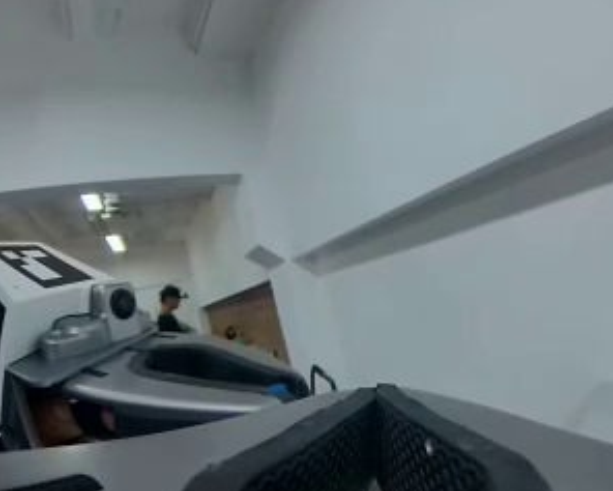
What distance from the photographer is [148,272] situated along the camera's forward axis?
4821 millimetres

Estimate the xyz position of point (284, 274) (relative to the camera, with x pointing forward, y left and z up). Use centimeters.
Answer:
(169.0, 11.8, -15.5)

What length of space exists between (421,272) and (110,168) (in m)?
1.50

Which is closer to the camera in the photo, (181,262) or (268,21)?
(268,21)

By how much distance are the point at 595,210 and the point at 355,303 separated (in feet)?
3.43

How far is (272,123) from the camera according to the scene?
1.63 meters

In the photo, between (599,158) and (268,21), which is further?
(268,21)

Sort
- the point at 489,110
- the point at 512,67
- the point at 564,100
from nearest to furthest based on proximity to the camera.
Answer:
the point at 564,100 < the point at 512,67 < the point at 489,110

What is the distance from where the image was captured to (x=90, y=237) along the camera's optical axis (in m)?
4.47

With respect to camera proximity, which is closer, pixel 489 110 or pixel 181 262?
pixel 489 110

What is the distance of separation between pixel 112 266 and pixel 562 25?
5.55m

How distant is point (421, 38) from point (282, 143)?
923 mm

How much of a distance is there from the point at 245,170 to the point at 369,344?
3.664 ft

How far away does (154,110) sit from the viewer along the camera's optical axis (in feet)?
5.16

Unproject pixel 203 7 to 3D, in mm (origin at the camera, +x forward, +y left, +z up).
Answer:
(1445, 603, 1269)

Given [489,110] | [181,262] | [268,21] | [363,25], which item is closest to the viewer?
[489,110]

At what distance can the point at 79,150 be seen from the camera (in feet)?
4.54

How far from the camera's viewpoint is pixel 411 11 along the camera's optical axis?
2.460 feet

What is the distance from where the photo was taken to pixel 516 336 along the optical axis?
2.476 feet

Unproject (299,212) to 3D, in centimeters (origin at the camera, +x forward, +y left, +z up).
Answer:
(149.8, 3.7, 15.8)

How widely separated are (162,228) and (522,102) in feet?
15.39

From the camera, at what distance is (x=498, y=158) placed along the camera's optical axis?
616mm

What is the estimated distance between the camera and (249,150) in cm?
175.2
